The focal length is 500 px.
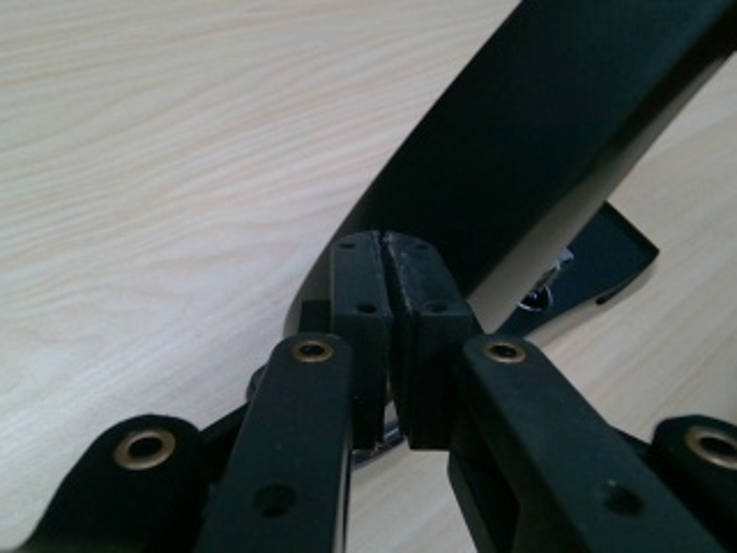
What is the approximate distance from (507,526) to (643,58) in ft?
0.273

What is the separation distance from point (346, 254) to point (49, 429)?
0.142 metres

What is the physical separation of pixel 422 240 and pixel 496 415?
52 millimetres

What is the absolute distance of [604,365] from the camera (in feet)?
0.806

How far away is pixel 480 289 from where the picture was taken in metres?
0.106

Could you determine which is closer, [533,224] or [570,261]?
[533,224]

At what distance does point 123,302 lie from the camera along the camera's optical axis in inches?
8.09

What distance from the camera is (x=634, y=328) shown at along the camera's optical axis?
263mm

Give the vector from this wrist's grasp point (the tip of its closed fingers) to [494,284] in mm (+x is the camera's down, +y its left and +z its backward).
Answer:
(0, -23, 2)

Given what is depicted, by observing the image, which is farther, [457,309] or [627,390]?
[627,390]

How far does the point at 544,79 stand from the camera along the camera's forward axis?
9.4 cm

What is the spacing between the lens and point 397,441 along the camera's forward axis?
0.633ft

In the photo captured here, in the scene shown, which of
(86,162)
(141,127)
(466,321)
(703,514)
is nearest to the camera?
(703,514)

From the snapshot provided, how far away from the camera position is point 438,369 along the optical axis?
0.268ft

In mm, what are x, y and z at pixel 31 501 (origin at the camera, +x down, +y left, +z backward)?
(74, 112, -159)

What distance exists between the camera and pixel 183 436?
0.060 metres

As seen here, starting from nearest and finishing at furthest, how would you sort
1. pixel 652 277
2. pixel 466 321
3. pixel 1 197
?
pixel 466 321, pixel 1 197, pixel 652 277

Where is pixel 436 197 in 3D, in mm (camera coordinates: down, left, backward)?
(-17, -14, -106)

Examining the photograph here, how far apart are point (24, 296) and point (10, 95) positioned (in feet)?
0.424

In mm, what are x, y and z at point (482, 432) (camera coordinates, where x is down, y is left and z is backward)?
(21, -15, -67)

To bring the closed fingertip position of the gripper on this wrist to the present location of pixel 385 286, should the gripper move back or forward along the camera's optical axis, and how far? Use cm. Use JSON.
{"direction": "back", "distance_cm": 2.0}

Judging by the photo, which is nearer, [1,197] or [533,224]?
[533,224]

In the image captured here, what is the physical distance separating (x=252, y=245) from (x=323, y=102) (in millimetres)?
122

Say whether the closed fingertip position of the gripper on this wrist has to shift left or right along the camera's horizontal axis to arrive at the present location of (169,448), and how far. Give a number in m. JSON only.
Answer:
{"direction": "left", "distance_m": 0.028}

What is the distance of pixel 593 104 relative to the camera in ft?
0.302

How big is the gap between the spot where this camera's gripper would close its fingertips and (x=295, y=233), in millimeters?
143

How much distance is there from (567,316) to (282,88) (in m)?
0.212
